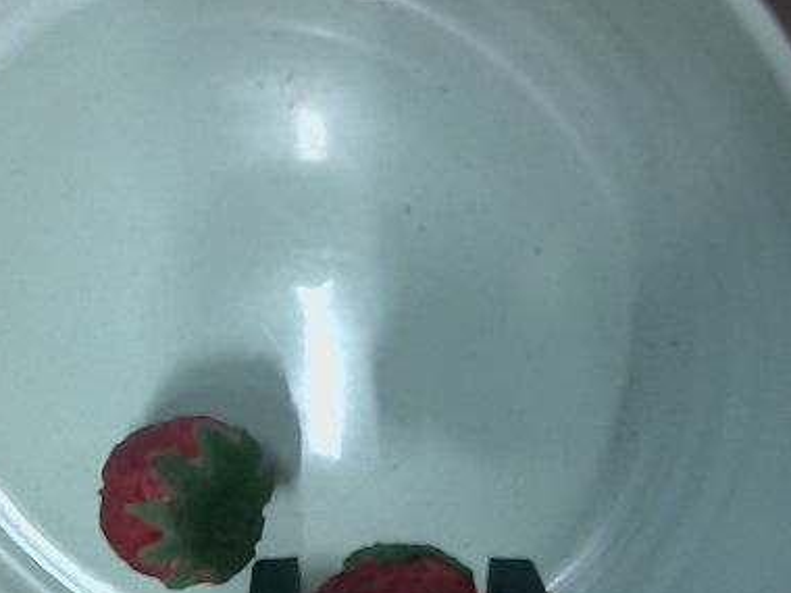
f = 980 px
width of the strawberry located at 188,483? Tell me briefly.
About 2.9 centimetres across.
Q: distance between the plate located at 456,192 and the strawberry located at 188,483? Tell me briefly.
Looks like 6.6 centimetres.
